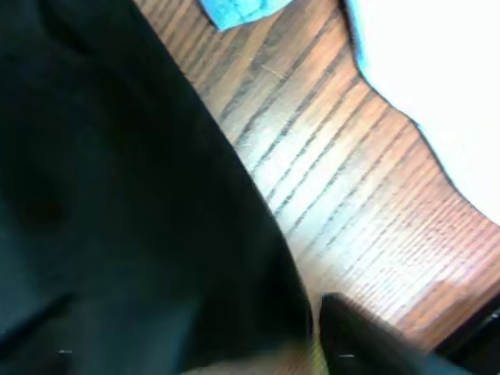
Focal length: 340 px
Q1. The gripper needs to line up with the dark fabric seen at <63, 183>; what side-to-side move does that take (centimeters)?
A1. 4.5 to the left

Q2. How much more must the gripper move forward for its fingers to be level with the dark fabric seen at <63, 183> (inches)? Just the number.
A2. 1.1

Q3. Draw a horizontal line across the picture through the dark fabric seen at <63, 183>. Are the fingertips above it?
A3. no

